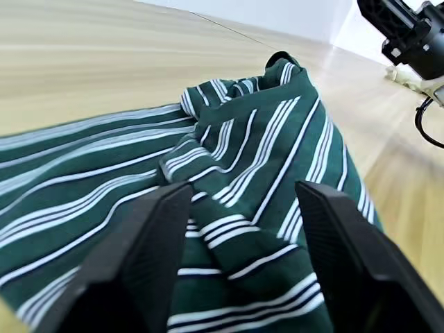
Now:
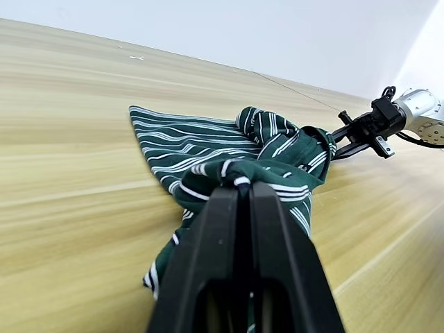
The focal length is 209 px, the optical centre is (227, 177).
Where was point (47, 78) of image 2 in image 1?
out of view
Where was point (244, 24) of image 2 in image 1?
out of view
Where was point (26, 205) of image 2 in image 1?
out of view
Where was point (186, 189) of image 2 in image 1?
moved
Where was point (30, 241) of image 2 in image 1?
out of view
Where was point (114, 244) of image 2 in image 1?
out of view
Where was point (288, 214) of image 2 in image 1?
on the gripper
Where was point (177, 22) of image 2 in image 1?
out of view
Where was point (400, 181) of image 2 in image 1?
[435, 177]
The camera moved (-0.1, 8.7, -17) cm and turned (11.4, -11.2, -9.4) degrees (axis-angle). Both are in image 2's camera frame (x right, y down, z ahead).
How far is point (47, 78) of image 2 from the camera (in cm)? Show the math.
Match in image 1: out of view, so can't triangulate
Depth by eye ≈ 30.3 cm
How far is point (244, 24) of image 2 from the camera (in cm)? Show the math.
Match in image 1: out of view, so can't triangulate
Depth by eye ≈ 71.6 cm
